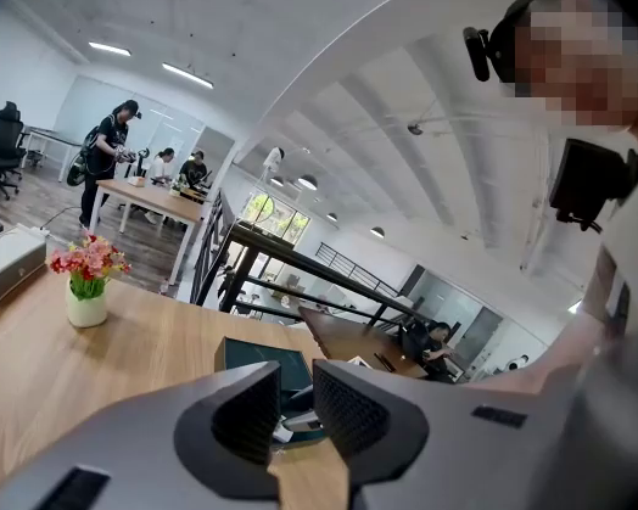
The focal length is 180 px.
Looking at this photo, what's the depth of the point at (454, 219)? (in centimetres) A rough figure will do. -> The point at (454, 219) sits about 463 cm away.
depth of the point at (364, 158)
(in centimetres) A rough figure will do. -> About 444 cm.
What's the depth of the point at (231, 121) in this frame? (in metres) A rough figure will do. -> The depth is 3.74 m.
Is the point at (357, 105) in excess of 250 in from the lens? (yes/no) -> No
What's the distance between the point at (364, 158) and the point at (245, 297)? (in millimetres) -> approx 5225 mm
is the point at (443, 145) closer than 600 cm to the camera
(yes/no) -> Yes
